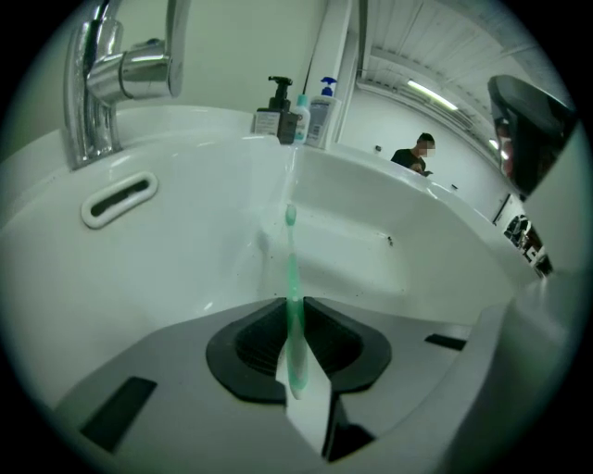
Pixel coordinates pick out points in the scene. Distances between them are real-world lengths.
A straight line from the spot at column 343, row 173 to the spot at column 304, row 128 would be 7.3 in long.
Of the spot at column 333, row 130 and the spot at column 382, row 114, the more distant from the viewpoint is the spot at column 382, row 114.
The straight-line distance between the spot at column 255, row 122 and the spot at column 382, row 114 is 167.0 in.
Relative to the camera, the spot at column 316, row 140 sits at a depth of 13.4 in.
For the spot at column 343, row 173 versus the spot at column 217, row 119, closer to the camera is the spot at column 217, row 119.
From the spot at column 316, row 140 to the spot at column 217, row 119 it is 10.2 in.
